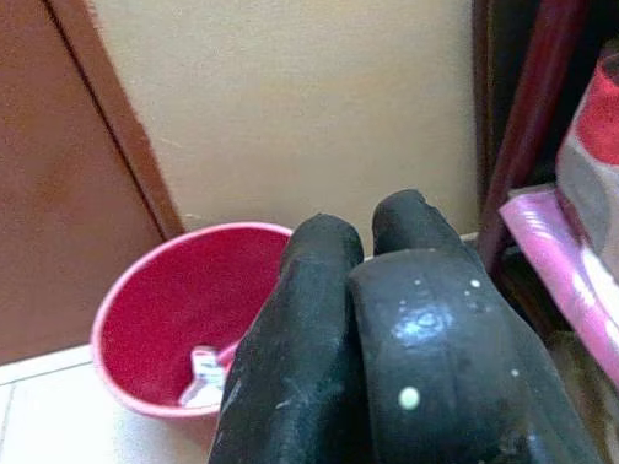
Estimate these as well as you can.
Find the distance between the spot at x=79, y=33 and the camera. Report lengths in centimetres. Around 51.7 centimetres
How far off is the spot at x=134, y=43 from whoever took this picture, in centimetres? Around 54.0 centimetres
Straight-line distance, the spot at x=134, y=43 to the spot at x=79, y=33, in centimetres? Around 5.3 centimetres
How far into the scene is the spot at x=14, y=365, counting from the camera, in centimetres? Around 92.9 centimetres
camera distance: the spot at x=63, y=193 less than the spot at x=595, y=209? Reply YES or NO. NO
